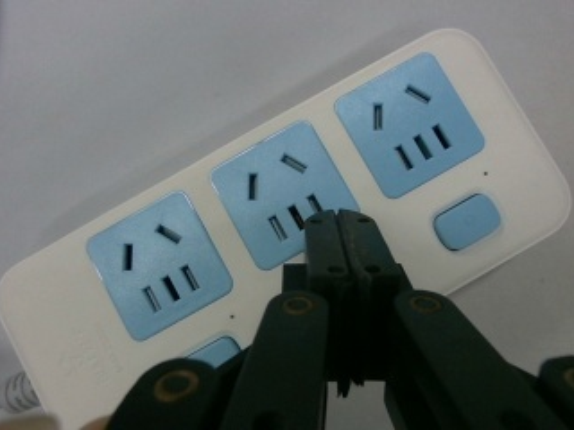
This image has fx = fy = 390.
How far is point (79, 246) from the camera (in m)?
0.12
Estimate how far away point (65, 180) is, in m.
0.15
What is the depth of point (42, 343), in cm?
11.4
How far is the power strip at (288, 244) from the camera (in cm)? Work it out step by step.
Real size ≈ 16.6 cm
Edges: (35, 383), (525, 116)
Size in pixels = sqrt((525 - 35)^2 + (383 - 116)^2) = 558 px
Distance = focal length * real size / size in pixels = 390 * 16.6 / 558 = 11.6 cm
